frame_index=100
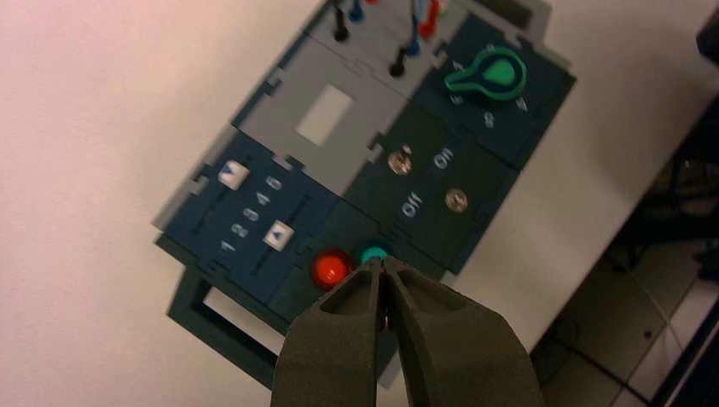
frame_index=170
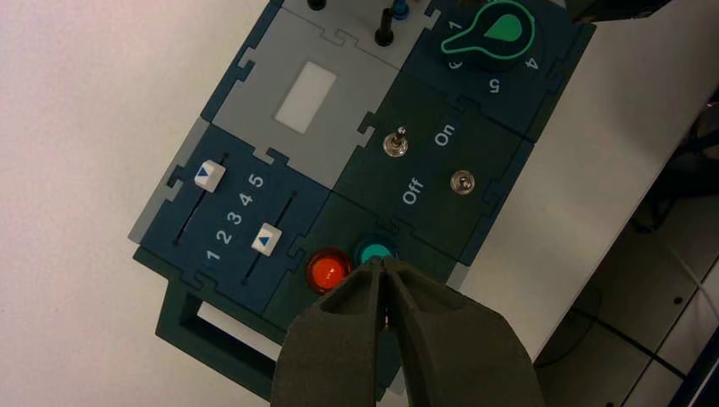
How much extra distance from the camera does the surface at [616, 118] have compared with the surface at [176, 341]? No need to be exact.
About 96 millimetres
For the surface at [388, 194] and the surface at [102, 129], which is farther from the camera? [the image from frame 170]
The surface at [102, 129]
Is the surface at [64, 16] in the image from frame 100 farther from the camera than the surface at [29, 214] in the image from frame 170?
Yes
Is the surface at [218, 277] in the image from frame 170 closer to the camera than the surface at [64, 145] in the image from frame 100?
Yes
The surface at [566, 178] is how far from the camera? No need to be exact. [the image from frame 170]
About 345 millimetres
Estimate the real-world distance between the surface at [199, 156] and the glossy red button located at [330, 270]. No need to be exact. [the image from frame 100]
About 206 millimetres
